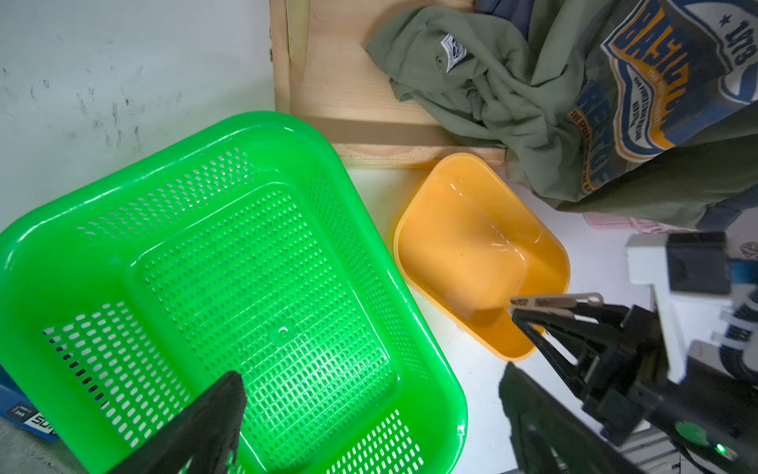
### To push the green basket near x=214, y=262 off the nearer of the photo's left and right edges, which side of it do I poke, left or right?
A) left
B) right
B)

### If this image were displayed normally, would the part of the green basket near x=214, y=262 show up on the left or right half?
A) right
B) left
B)

